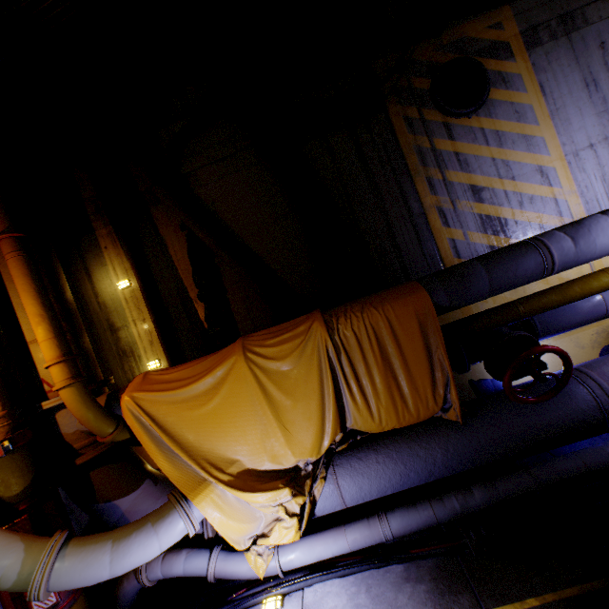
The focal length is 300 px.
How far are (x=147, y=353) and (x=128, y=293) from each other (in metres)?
1.01

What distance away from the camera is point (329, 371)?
339 centimetres

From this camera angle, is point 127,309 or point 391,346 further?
point 127,309

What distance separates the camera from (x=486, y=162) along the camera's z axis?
14.6ft

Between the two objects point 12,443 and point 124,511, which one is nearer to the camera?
point 12,443

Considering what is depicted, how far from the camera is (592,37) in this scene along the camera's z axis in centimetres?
429

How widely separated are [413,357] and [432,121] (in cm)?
352

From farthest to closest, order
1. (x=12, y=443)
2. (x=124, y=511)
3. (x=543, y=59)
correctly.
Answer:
(x=543, y=59)
(x=124, y=511)
(x=12, y=443)

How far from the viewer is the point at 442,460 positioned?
3.38 meters

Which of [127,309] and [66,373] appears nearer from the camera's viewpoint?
[66,373]

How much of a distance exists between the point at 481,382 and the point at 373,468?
2.11 metres

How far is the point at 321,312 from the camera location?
3.54 metres

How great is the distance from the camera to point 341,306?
11.8ft

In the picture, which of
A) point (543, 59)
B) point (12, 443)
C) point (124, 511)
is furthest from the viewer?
point (543, 59)

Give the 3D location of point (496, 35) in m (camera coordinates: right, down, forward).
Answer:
(2.76, -3.87, 4.38)

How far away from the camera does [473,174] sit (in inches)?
176

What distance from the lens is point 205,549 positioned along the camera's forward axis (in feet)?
10.8

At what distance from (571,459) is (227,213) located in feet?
16.8

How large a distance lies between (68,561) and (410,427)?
11.6ft

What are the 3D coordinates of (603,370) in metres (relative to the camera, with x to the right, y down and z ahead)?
(3.36, 0.74, 3.42)

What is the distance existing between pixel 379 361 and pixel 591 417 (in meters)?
2.29

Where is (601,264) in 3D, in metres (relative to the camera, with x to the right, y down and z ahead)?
(4.28, -0.58, 4.38)

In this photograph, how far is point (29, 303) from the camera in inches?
130
